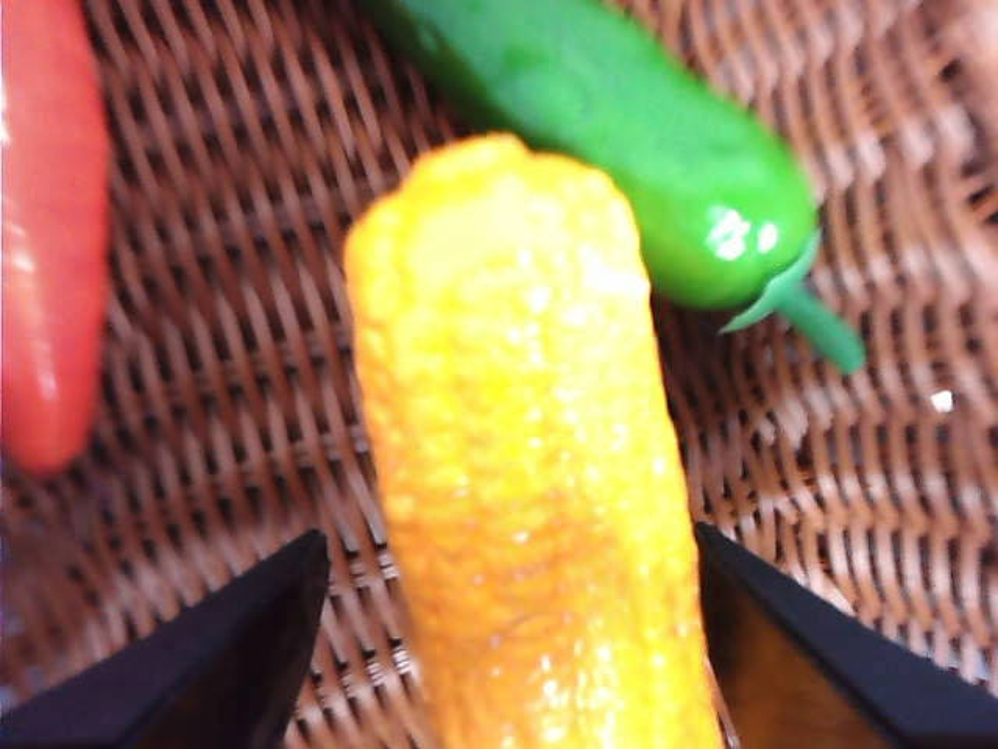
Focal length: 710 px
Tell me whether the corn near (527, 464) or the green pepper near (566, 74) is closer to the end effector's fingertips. corn
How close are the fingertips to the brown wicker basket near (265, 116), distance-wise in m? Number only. 0.094
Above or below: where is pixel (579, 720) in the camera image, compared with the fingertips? below
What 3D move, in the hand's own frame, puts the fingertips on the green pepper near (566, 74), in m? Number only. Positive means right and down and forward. [0.008, -0.076, 0.020]
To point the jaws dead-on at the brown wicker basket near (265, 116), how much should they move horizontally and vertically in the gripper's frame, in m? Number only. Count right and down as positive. [-0.048, -0.070]
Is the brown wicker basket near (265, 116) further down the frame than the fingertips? no
